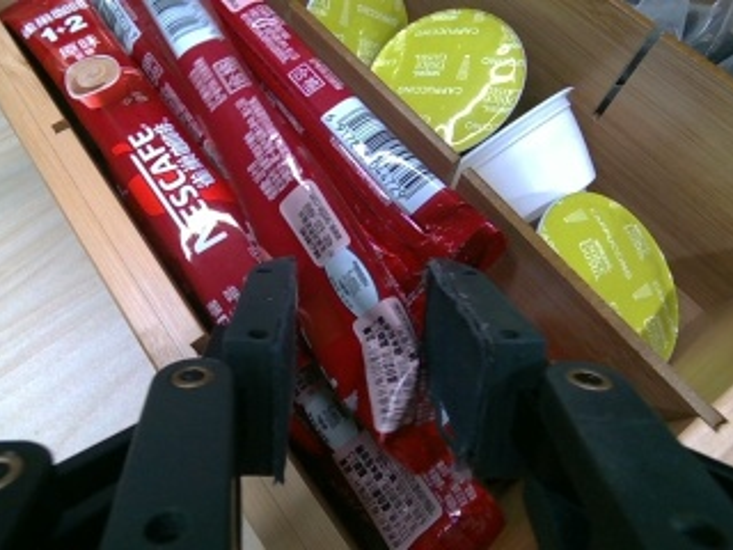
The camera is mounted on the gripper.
Give me the range from the camera to the spot at pixel (434, 372). Give it in centimetres. No need to be exact. 9 cm
Range to the spot at pixel (722, 131) (centimetres)? No need to be exact. 14 cm
How far into the scene is the spot at pixel (177, 328), counting from the camera (centimetres)? No need to be exact. 10 cm
